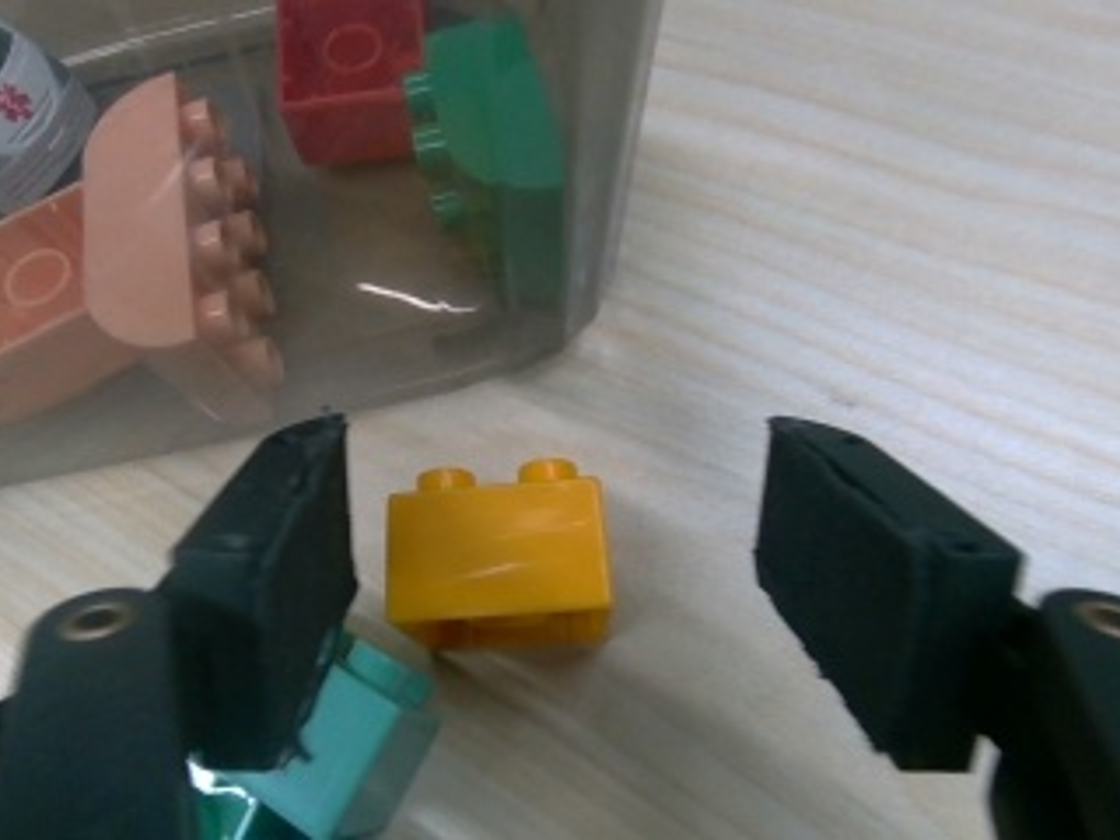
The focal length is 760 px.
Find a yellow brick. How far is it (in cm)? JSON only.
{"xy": [505, 565], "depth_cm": 10.7}
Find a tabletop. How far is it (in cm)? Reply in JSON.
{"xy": [981, 246], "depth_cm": 15.3}
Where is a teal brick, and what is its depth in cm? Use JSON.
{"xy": [334, 743], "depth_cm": 10.0}
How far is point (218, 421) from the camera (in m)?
0.15
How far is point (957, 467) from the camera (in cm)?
13.5
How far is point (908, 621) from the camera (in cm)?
6.9
